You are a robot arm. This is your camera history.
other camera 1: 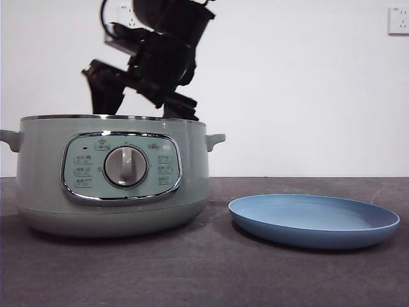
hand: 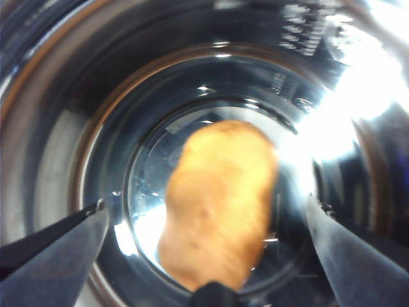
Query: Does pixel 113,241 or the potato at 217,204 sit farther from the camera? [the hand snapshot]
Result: pixel 113,241
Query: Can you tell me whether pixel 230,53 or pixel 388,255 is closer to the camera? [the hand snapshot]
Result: pixel 388,255
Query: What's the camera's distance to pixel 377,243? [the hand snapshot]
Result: around 93 mm
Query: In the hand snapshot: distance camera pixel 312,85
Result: around 178 mm
